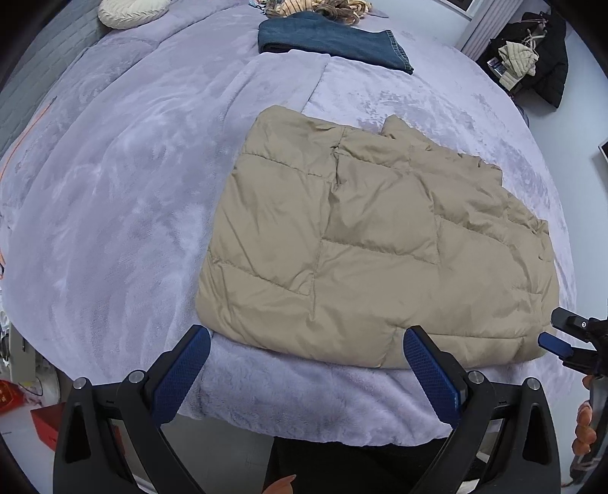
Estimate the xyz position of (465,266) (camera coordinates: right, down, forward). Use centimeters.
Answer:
(16.8, 0.7, 20.7)

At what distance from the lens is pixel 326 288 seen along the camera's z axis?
8.03 inches

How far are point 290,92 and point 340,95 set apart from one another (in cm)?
10.3

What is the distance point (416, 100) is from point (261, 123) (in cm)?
41.5

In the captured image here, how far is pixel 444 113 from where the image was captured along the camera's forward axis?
408mm

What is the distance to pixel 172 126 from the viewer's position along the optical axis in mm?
277

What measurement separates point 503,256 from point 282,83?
1.498 feet

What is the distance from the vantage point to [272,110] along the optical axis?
24.3 cm

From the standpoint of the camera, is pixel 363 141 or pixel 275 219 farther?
pixel 363 141

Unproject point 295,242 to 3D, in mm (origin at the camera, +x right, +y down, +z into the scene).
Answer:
(-9, -16, 210)

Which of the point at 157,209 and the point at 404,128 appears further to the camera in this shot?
the point at 404,128

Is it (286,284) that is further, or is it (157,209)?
(157,209)

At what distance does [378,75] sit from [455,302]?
54.3 centimetres

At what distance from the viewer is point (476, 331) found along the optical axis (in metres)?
0.197

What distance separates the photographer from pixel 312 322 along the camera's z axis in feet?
0.643

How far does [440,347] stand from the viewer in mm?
192

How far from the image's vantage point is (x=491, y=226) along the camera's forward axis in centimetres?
22.5

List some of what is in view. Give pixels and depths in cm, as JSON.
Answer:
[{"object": "lilac plush bedspread", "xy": [114, 190], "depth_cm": 23.1}]
